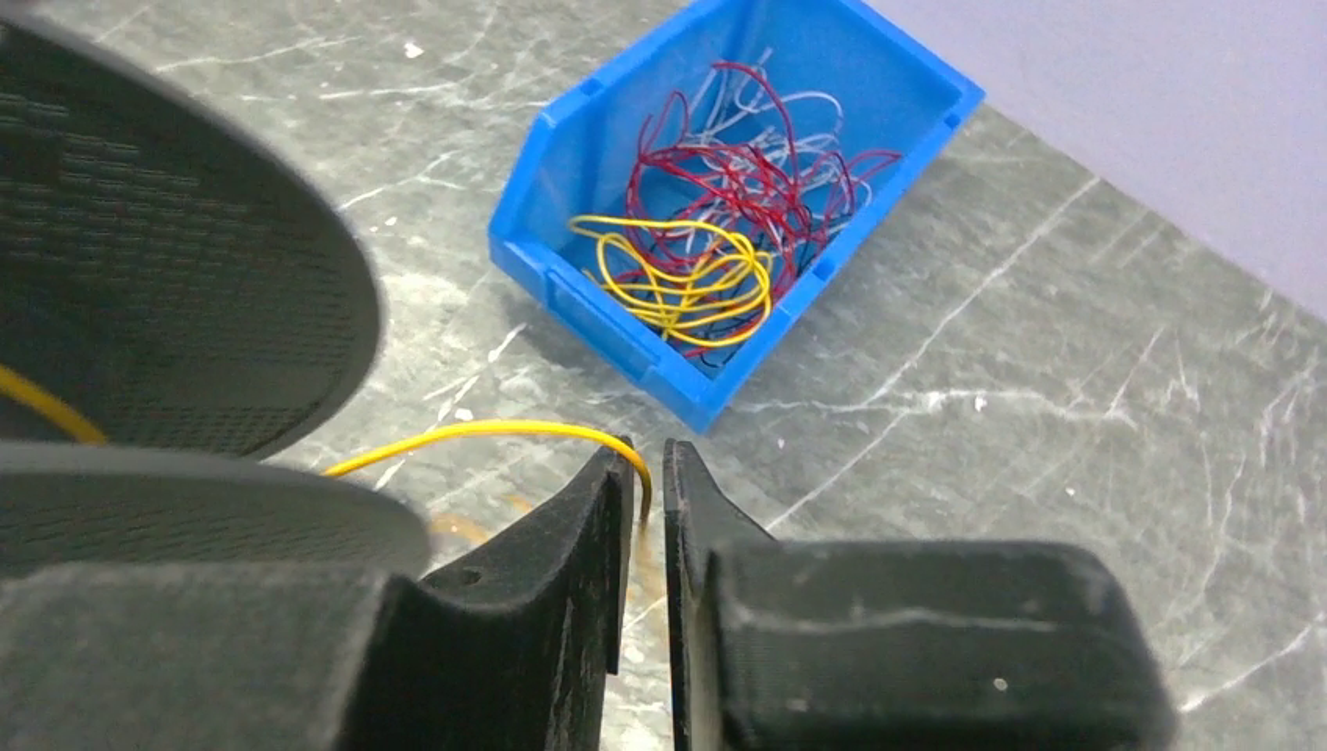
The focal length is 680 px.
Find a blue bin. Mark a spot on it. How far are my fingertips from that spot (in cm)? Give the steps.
Where the fingertips would meet: pixel (649, 457), depth ≈ 14.9 cm
Blue bin: pixel (845, 55), depth ≈ 40.6 cm
Forward = object depth - fingertip depth = 40.6 - 14.9 = 25.7 cm
Right of the fingertips ≈ 10.8 cm
Down from the fingertips ≈ -20.9 cm
Total distance = √(forward² + right² + down²) = √(25.7² + 10.8² + (-20.9)²) = 34.8 cm
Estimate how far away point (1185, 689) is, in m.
0.389
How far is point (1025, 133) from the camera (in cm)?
54.5
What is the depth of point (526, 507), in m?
0.352
